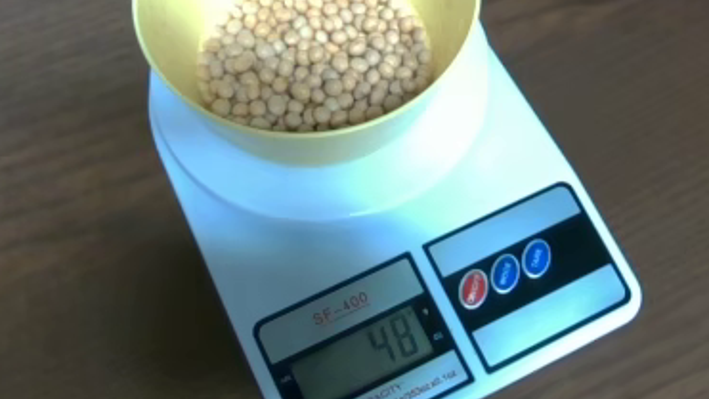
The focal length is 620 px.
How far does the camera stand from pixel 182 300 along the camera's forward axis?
0.841 feet

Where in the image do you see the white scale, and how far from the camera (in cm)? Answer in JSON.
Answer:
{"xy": [218, 237], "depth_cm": 24.3}

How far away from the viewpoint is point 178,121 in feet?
0.818

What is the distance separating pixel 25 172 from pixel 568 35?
267mm

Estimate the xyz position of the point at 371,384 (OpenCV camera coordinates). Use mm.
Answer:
(6, 69, 225)

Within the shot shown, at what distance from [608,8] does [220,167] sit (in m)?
0.216

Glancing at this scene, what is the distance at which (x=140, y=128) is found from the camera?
0.292m

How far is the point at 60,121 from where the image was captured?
293mm

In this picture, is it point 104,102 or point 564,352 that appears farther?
point 104,102

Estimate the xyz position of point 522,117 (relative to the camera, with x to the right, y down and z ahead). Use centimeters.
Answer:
(7.2, -3.5, 27.0)

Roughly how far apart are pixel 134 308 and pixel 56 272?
39 mm

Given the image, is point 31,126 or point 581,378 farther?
point 31,126

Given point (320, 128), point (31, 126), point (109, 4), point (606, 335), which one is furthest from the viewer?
point (109, 4)

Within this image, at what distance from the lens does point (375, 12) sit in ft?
0.851

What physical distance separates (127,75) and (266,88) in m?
0.102

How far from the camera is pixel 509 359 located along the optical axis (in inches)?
9.13

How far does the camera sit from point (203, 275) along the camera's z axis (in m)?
0.261

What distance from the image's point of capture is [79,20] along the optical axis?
31.9cm
